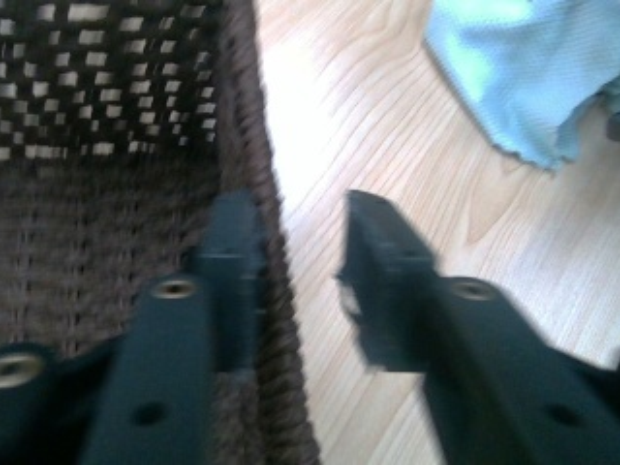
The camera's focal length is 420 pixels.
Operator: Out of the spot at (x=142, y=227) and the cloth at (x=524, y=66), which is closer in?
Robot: The spot at (x=142, y=227)
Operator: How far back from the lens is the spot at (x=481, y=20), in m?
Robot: 0.269 m
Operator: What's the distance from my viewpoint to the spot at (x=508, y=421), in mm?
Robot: 55 mm
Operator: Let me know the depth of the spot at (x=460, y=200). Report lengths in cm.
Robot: 26.1 cm
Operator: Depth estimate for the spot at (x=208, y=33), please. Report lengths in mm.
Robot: 181 mm
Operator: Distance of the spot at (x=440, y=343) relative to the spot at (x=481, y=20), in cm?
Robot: 25.8 cm
